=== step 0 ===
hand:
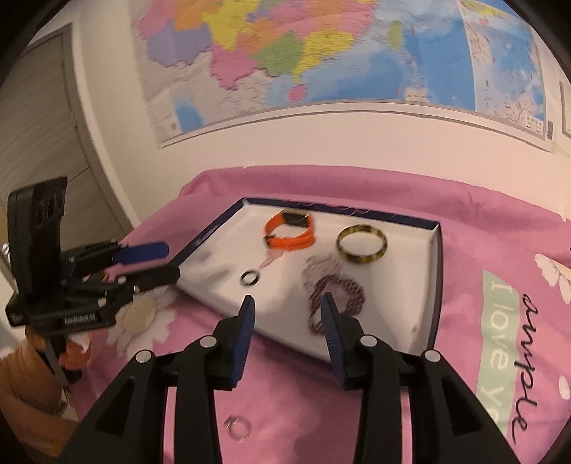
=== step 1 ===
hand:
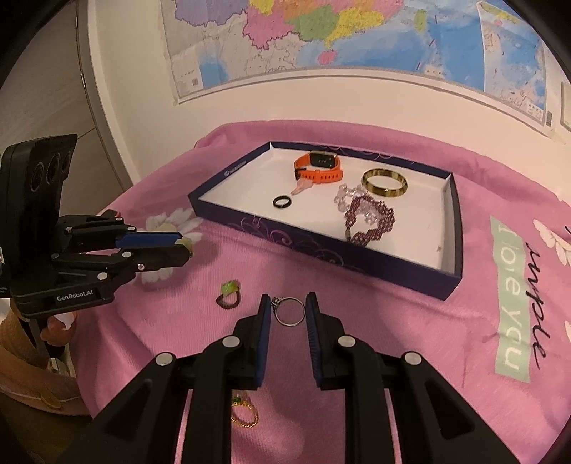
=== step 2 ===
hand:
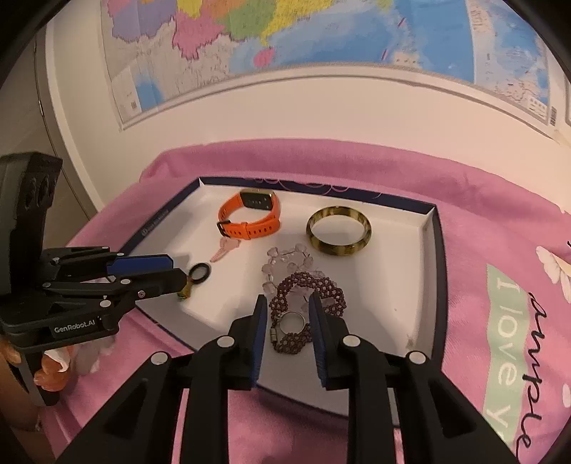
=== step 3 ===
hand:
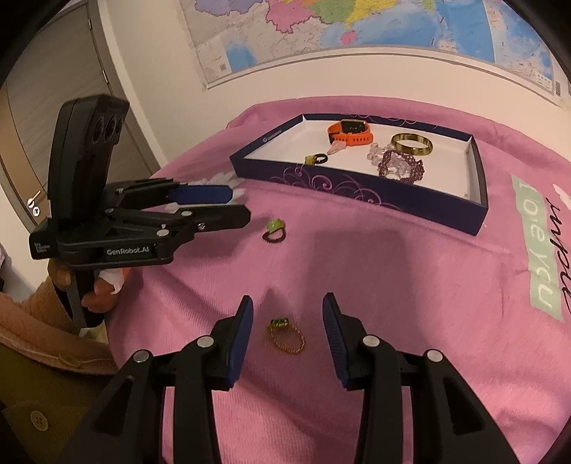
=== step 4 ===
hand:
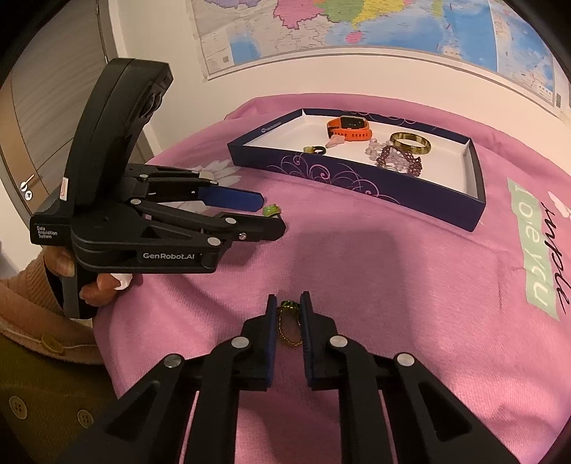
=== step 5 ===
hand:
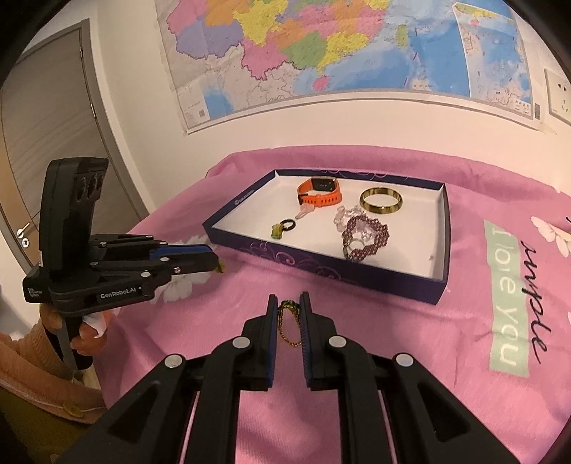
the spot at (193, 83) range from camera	18.4 inches
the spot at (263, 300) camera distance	8.1 inches
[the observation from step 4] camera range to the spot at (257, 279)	5.8 inches
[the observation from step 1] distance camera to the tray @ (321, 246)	7.0 inches
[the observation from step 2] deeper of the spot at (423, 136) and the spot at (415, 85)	The spot at (423, 136)
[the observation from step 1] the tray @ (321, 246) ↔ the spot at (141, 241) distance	5.8 inches
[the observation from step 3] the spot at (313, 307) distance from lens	5.4 inches
